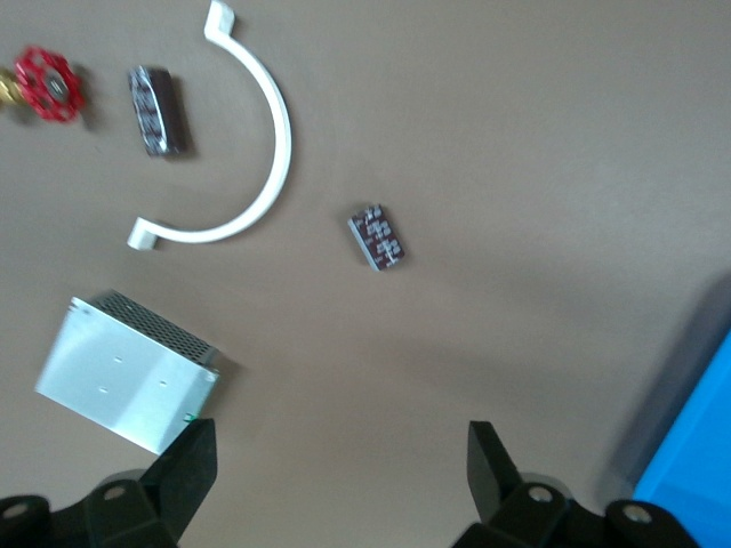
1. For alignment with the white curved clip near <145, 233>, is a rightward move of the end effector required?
Nope
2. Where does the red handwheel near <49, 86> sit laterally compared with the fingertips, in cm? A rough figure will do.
From here, 22 centimetres left.
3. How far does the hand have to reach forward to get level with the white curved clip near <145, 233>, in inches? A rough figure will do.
It's 8 inches.
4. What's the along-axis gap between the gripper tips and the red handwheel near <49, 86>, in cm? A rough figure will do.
17 centimetres or so.
